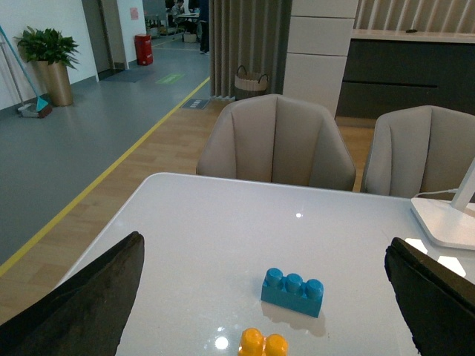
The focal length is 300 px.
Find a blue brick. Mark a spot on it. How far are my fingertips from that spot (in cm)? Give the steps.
Where the fingertips would meet: pixel (262, 244), depth ≈ 10.2 cm
Blue brick: pixel (287, 292), depth ≈ 45.4 cm
Forward = object depth - fingertip depth = 45.4 - 10.2 = 35.2 cm
Right of the fingertips ≈ 6.9 cm
Down from the fingertips ≈ 14.8 cm
Total distance = √(forward² + right² + down²) = √(35.2² + 6.9² + 14.8²) = 38.8 cm
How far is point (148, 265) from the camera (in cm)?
55.2
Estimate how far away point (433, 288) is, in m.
0.078
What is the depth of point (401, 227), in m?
0.676
